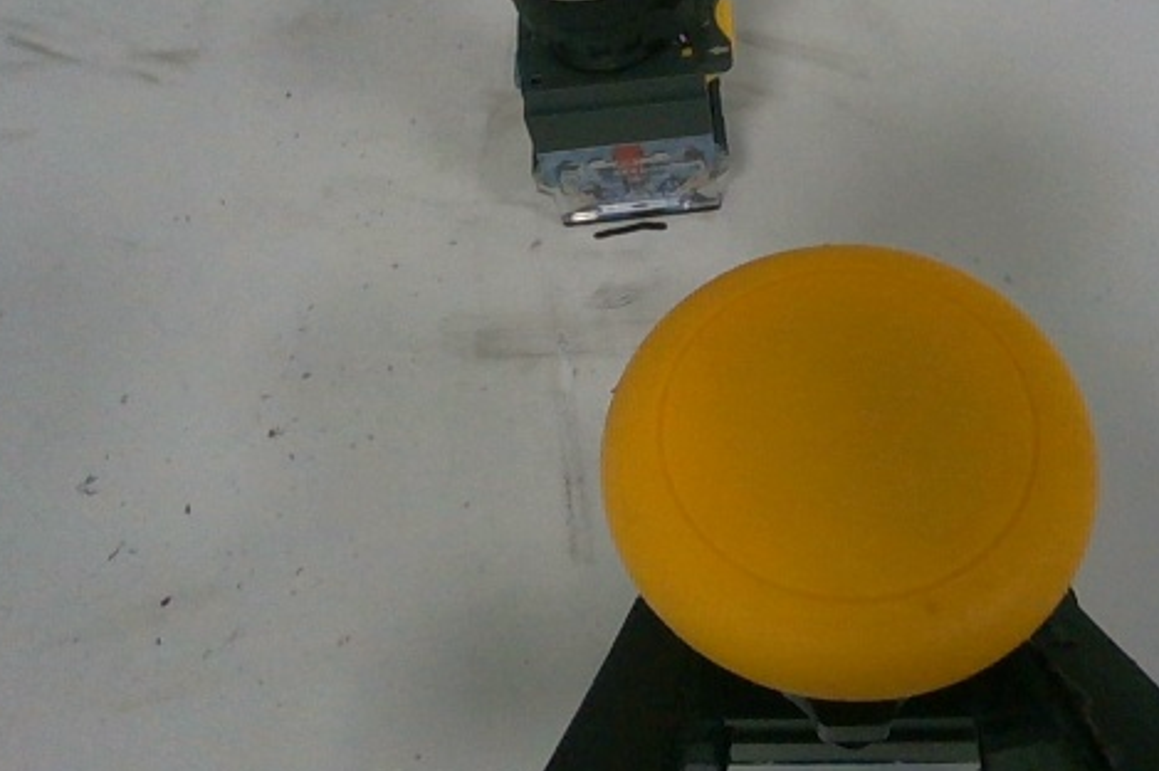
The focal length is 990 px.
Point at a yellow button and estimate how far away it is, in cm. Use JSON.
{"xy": [848, 441], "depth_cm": 7.0}
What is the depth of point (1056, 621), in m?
0.079
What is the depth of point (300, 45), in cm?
22.5
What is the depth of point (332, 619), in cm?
16.5
